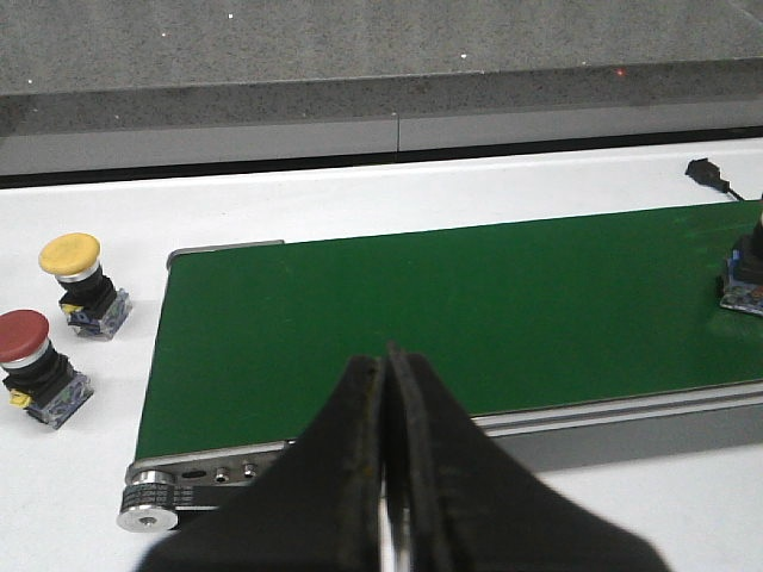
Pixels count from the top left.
If a spotlight crossed the photo starting at the right edge, would it light the red button at pixel [25, 328] before or after lighting the centre? after
Rotating the image by a half turn, which half holds the yellow button at pixel [73, 253], right or left? right
